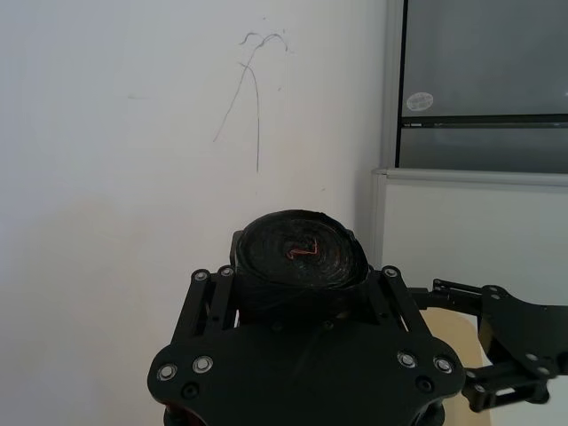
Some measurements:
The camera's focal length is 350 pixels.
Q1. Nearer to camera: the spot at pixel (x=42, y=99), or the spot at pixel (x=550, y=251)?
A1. The spot at pixel (x=42, y=99)

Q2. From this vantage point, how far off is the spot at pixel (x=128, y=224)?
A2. Around 29.0 centimeters

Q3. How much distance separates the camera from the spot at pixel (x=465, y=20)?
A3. Around 118.3 centimeters

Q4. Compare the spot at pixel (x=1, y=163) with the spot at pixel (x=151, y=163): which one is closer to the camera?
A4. The spot at pixel (x=1, y=163)

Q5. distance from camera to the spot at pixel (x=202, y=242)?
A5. Around 38.1 centimeters

